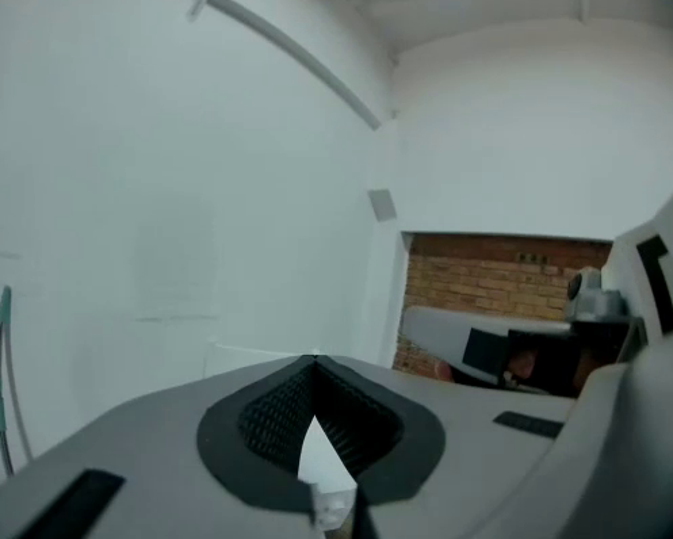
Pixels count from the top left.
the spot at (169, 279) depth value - 50.5 centimetres
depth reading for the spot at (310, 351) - 103.2 centimetres
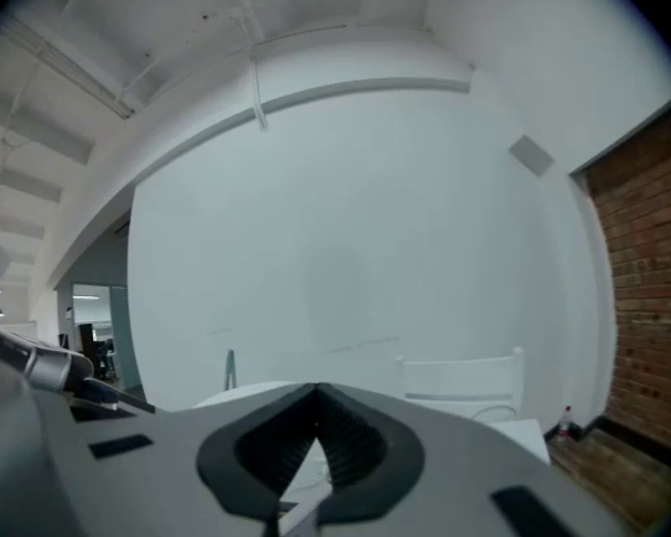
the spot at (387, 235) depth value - 68.8 centimetres
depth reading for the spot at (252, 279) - 69.1 centimetres
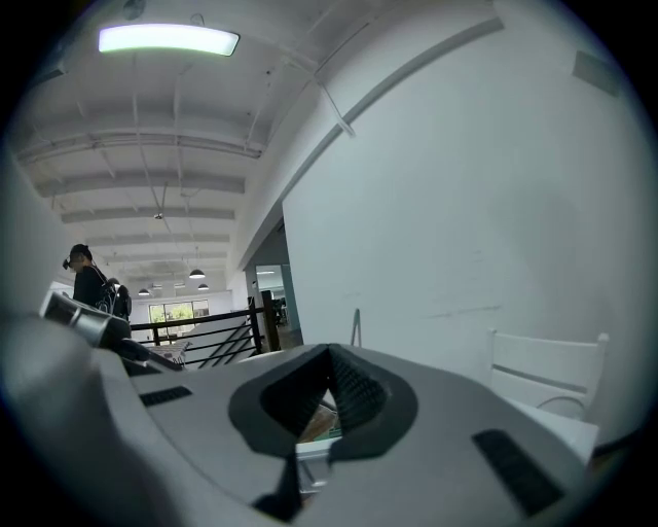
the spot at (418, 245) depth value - 60.1 centimetres
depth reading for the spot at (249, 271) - 415.7 centimetres
